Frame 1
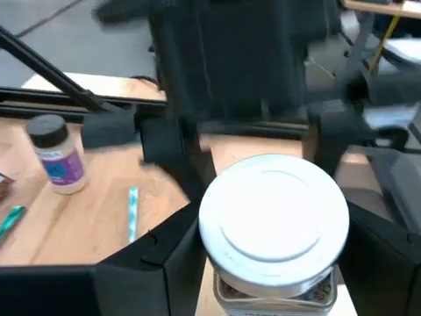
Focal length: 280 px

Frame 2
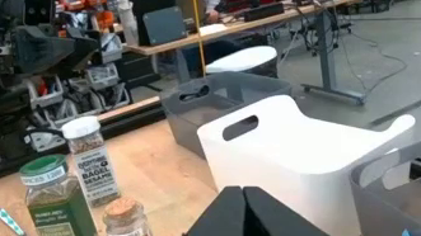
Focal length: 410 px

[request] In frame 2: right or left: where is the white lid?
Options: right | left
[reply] left
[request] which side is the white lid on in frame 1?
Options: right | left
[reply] right
